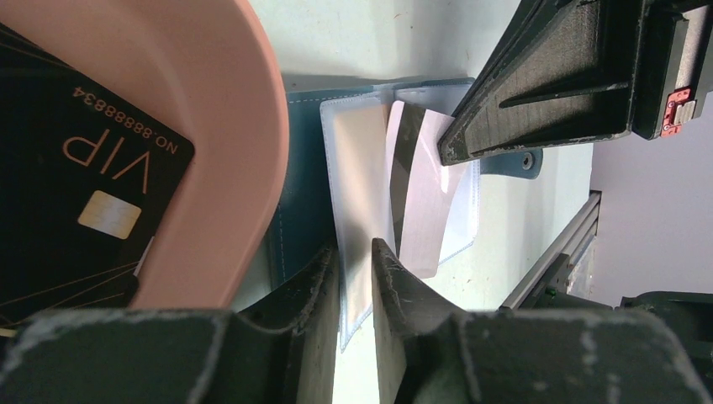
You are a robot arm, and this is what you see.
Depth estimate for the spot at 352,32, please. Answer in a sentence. It's roughly 14.8 centimetres from the lens.
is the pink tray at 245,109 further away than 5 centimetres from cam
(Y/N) Y.
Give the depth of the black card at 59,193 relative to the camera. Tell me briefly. About 7.7 centimetres.
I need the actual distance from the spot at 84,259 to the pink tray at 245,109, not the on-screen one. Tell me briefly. Estimated: 5.0 centimetres.
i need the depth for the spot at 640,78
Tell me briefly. Approximately 14.5 centimetres.
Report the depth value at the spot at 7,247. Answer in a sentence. Its depth is about 7.1 centimetres.
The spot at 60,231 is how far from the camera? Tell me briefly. Somewhere near 7.8 centimetres.
